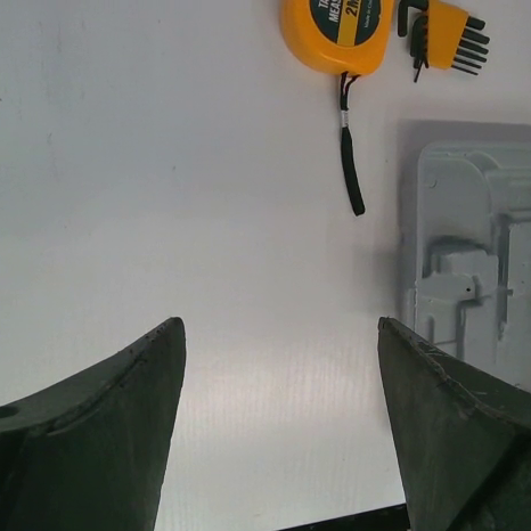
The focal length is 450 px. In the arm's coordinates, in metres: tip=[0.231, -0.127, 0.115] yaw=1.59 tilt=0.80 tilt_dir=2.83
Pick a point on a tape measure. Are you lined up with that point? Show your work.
Tape measure: pixel (337, 37)
Spot straight below the gripper: (224, 286)
Gap right in the image ≈ 0.059 m
Gap up in the image ≈ 0.130 m
Image right, in the arm's axes = (cos(yaw), sin(yaw)) = (cos(1.59), sin(1.59)) = (-0.019, 1.000)
Image up, in the arm's axes = (-sin(yaw), cos(yaw)) = (-1.000, -0.019)
Move = gap right × image right + gap up × image up = 0.059 × (-0.019, 1.000) + 0.130 × (-1.000, -0.019) = (-0.131, 0.057) m
New position = tip + move = (0.231, -0.127) + (-0.131, 0.057) = (0.100, -0.070) m
Length of the move = √((-0.131)² + 0.057²) = 0.143 m
Lined up (within 0.02 m)? 0.143 ≥ 0.02, so no
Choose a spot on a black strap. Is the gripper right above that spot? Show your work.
Black strap: pixel (348, 156)
Spot straight below the gripper: (224, 286)
Gap right in the image ≈ 0.073 m
Gap up in the image ≈ 0.073 m
Image right, in the arm's axes = (cos(yaw), sin(yaw)) = (cos(1.59), sin(1.59)) = (-0.019, 1.000)
Image up, in the arm's axes = (-sin(yaw), cos(yaw)) = (-1.000, -0.019)
Move = gap right × image right + gap up × image up = 0.073 × (-0.019, 1.000) + 0.073 × (-1.000, -0.019) = (-0.074, 0.072) m
New position = tip + move = (0.231, -0.127) + (-0.074, 0.072) = (0.157, -0.055) m
Length of the move = √((-0.074)² + 0.072²) = 0.103 m
Lined up (within 0.02 m)? 0.103 ≥ 0.02, so no
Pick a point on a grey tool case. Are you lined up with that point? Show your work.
Grey tool case: pixel (520, 239)
Spot straight below the gripper: (224, 286)
Gap right in the image ≈ 0.193 m
Gap up in the image ≈ 0.022 m
Image right, in the arm's axes = (cos(yaw), sin(yaw)) = (cos(1.59), sin(1.59)) = (-0.019, 1.000)
Image up, in the arm's axes = (-sin(yaw), cos(yaw)) = (-1.000, -0.019)
Move = gap right × image right + gap up × image up = 0.193 × (-0.019, 1.000) + 0.022 × (-1.000, -0.019) = (-0.026, 0.193) m
New position = tip + move = (0.231, -0.127) + (-0.026, 0.193) = (0.205, 0.066) m
Length of the move = √((-0.026)² + 0.193²) = 0.195 m
Lined up (within 0.02 m)? 0.195 ≥ 0.02, so no
